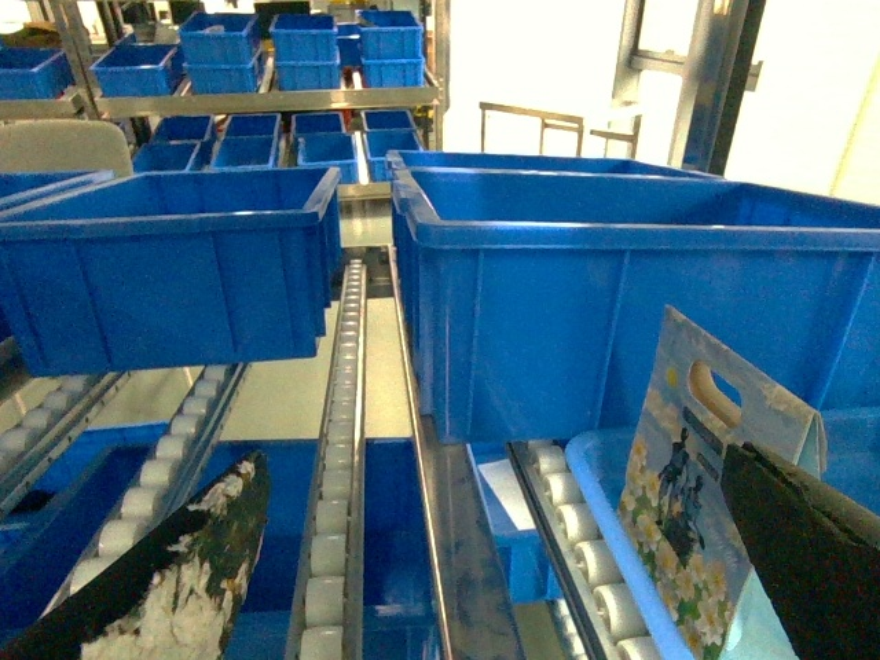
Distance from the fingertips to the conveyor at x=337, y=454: 15.1 inches.
